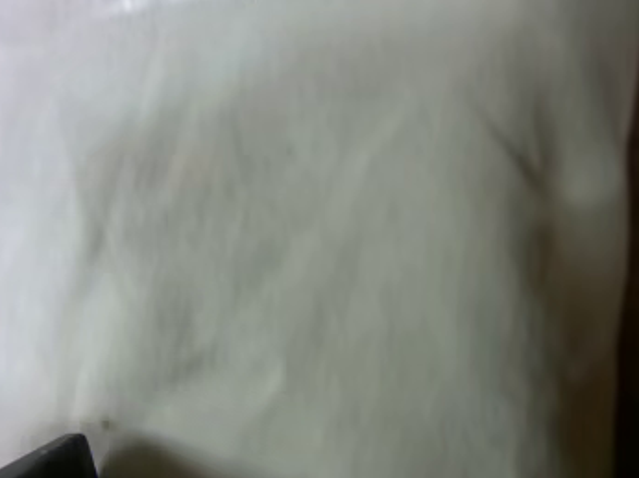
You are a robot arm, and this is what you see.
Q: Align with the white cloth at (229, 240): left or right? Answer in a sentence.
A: Relative to the end effector, the white cloth at (229, 240) falls on the left.
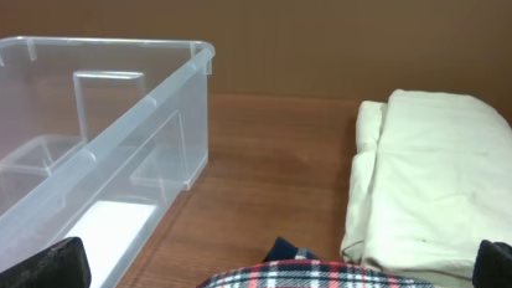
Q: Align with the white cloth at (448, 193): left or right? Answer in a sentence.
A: Relative to the end effector, the white cloth at (448, 193) falls on the right.
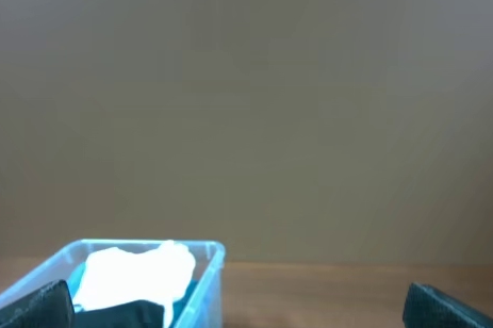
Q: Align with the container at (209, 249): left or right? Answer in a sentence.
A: Relative to the end effector, the container at (209, 249) falls on the left.
